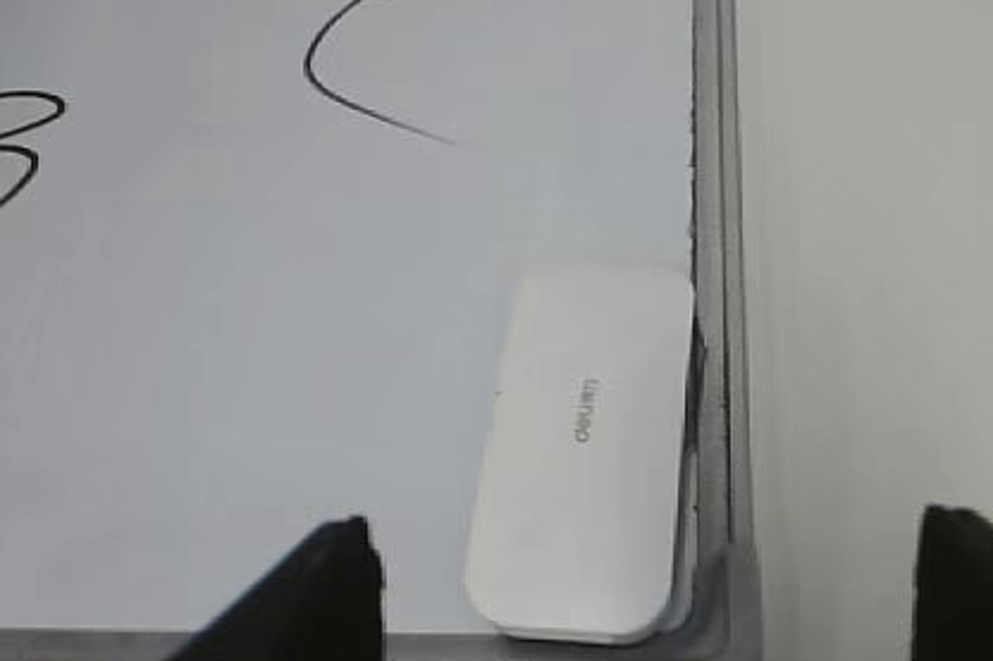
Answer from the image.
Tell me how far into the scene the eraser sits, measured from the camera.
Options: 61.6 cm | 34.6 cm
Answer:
34.6 cm
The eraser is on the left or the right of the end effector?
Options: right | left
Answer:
left
